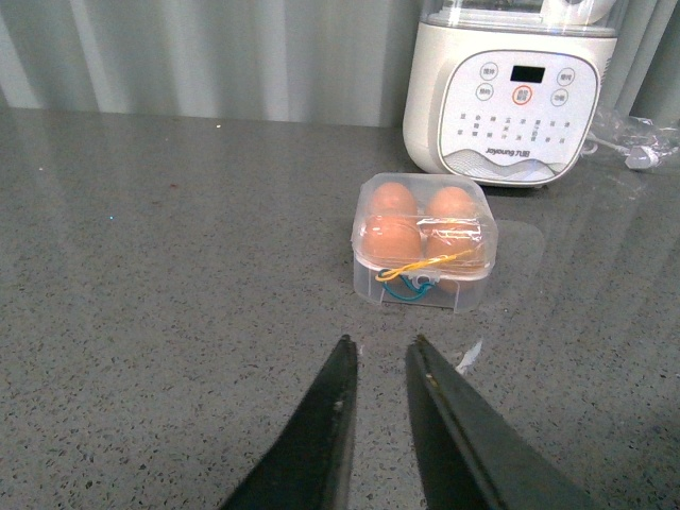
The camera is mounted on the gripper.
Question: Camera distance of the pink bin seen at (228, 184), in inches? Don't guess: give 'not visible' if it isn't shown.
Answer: not visible

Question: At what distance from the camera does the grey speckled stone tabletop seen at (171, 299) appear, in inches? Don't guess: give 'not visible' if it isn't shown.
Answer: 12.0 inches

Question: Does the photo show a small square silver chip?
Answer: no

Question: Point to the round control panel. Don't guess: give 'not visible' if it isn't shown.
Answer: (515, 101)

